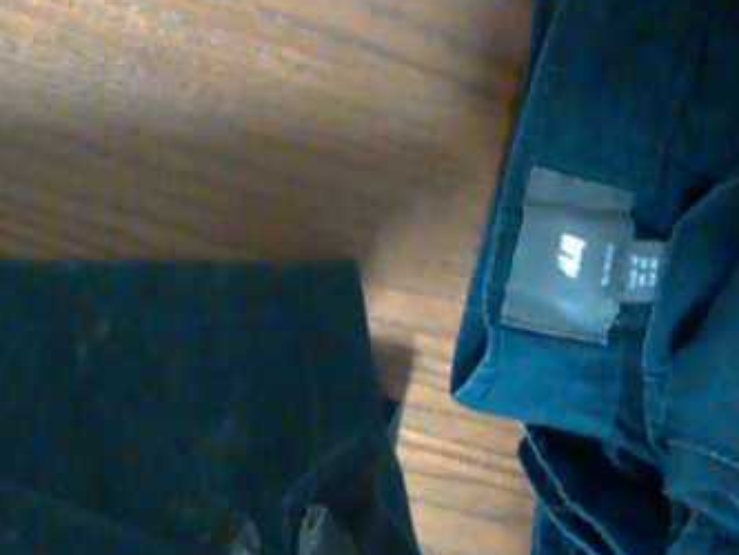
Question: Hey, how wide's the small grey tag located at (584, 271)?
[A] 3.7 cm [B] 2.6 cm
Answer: A

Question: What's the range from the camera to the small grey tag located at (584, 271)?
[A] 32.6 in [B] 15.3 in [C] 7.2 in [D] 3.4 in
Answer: C

